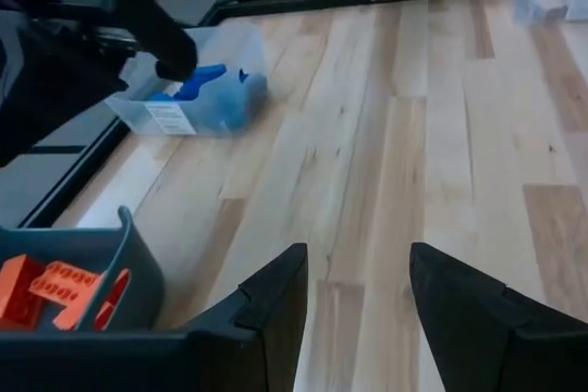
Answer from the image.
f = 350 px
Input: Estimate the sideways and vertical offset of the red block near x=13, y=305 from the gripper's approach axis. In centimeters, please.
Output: You'd move 27.3 cm to the left and 12.8 cm down.
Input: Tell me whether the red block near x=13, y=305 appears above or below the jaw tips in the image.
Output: In the image, the red block near x=13, y=305 is below the jaw tips.
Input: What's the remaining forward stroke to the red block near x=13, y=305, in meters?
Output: Approximately 0.148 m.
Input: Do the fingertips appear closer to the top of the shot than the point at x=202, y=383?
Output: Yes.
